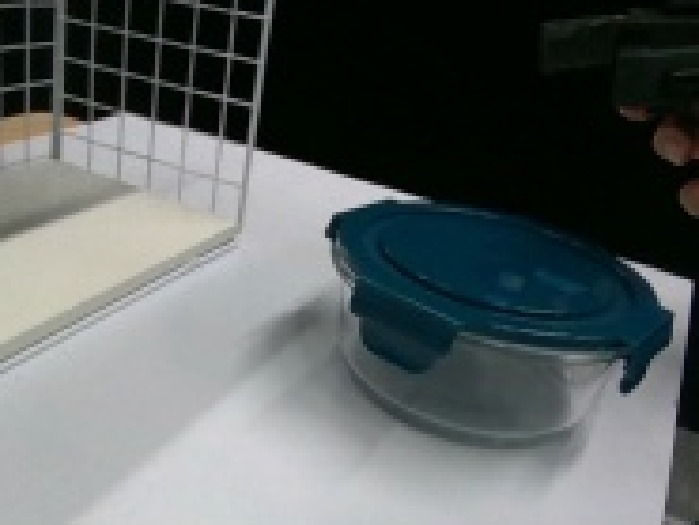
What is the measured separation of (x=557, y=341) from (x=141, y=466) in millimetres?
172

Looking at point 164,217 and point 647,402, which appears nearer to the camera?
point 647,402

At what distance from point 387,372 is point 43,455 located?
0.517ft

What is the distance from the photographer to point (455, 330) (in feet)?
1.091

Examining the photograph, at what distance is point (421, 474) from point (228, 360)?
11.0 cm

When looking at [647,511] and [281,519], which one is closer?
[281,519]

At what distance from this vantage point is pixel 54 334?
372 mm

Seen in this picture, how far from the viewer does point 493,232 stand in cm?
42.9

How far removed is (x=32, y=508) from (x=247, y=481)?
3.23 inches

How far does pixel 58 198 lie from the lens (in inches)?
19.63

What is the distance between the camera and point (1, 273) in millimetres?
395

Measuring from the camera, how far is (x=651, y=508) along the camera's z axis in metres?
0.354

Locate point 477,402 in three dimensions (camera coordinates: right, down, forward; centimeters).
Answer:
(5.5, 6.1, 36.5)

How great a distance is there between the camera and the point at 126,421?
33.1 centimetres

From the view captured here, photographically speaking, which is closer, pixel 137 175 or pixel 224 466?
pixel 224 466

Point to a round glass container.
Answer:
[470,372]

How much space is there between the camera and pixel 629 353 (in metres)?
0.359

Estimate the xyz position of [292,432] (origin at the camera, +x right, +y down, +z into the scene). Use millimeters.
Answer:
(-25, 73, 350)
